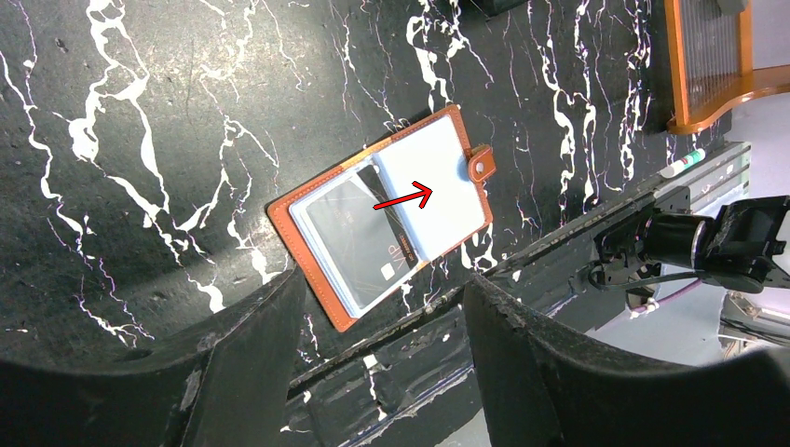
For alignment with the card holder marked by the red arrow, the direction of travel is right.
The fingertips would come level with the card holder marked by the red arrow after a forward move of 129 mm.
